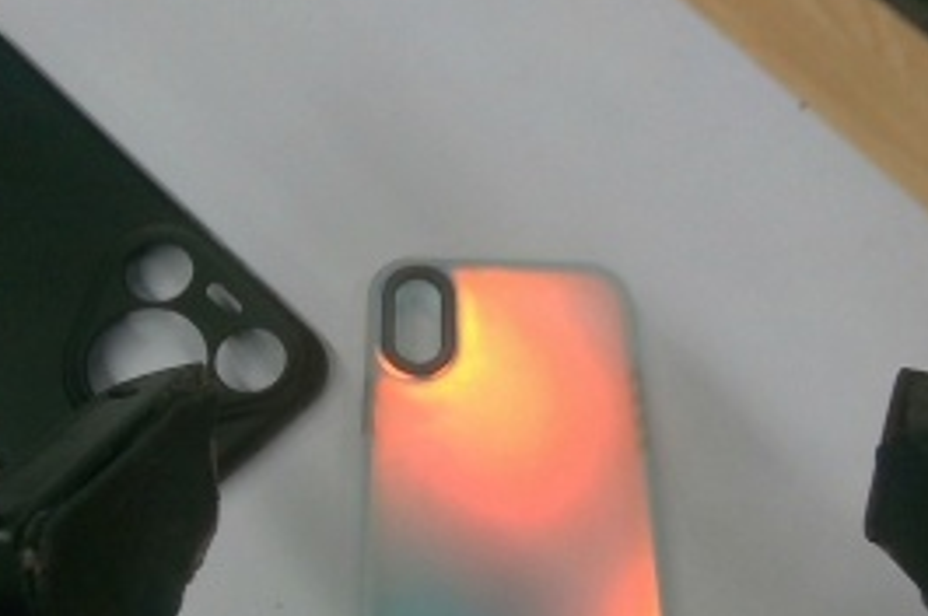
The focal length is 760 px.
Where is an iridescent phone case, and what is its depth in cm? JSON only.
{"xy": [520, 523], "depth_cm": 19.7}
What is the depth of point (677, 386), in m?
0.218
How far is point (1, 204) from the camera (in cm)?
20.3
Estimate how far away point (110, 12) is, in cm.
24.3
